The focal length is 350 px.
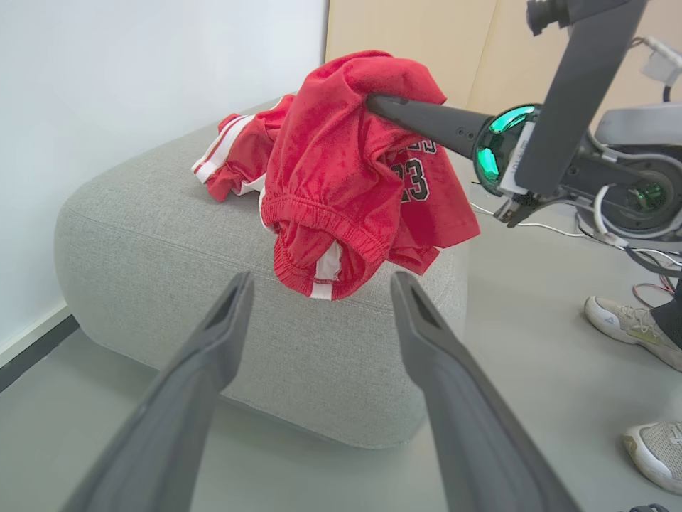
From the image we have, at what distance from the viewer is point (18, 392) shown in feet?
1.698

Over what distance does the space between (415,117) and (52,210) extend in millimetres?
617

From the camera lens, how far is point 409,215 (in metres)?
0.295

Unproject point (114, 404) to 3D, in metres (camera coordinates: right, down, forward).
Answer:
(-0.378, 0.249, 0.536)

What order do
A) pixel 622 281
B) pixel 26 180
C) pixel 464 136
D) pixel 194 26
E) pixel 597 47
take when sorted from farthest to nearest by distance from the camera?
pixel 622 281 → pixel 194 26 → pixel 26 180 → pixel 464 136 → pixel 597 47

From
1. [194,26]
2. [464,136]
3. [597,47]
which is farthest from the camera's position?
[194,26]

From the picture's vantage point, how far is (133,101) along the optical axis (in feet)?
2.109

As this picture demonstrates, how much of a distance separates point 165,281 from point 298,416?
243 millimetres

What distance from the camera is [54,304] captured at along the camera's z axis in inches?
23.05

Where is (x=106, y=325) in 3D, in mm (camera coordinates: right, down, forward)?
(-329, 98, 458)

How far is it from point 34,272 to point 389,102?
2.093ft

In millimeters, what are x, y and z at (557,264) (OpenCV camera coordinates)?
(660, 26, 1078)

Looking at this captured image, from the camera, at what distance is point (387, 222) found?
10.18 inches

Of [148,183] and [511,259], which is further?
[511,259]

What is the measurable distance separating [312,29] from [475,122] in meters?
1.277

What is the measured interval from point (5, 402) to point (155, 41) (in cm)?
69.5

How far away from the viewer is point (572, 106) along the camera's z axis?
0.173 meters

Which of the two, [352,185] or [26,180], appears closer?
[352,185]

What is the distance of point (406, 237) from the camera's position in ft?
0.987

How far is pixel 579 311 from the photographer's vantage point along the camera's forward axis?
90.2cm

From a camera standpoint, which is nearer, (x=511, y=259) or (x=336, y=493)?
(x=336, y=493)

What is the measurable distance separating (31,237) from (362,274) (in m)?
0.581

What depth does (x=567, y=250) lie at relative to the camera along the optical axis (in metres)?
1.161
